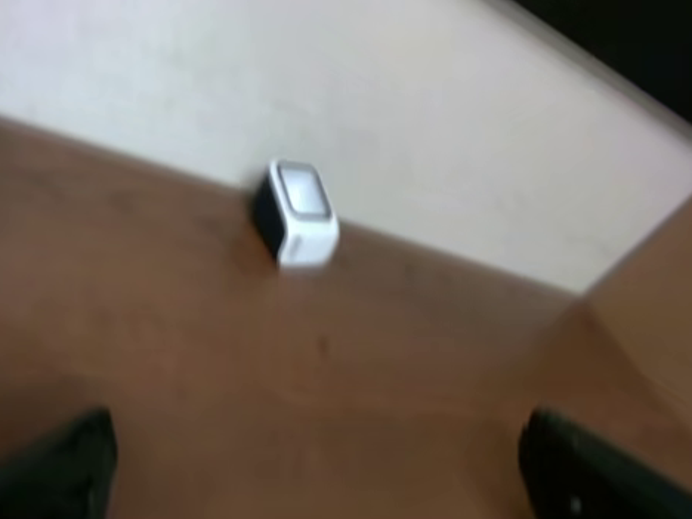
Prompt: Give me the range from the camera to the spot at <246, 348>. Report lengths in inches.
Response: 19.0

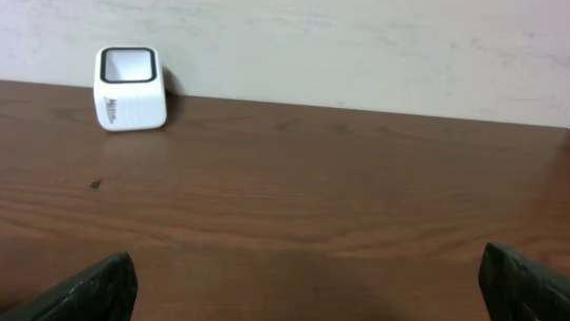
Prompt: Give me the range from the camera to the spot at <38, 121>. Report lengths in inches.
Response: 19.3

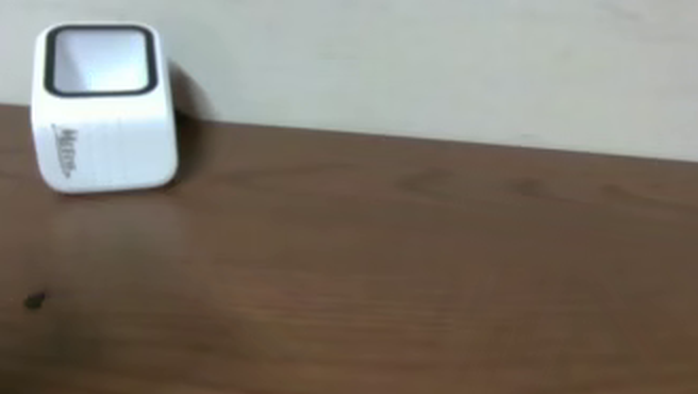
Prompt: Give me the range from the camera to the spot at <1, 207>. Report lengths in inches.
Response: 19.1

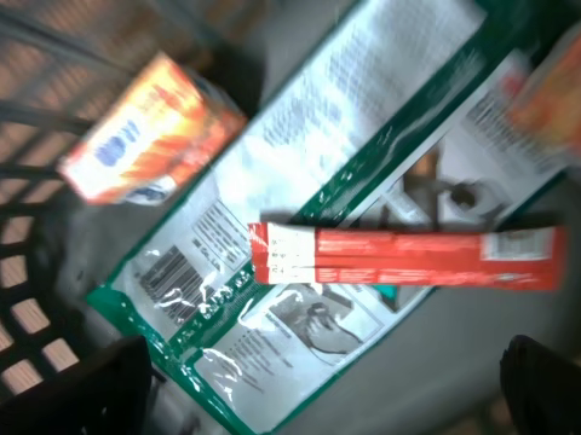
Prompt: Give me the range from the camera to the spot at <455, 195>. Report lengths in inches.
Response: 7.7

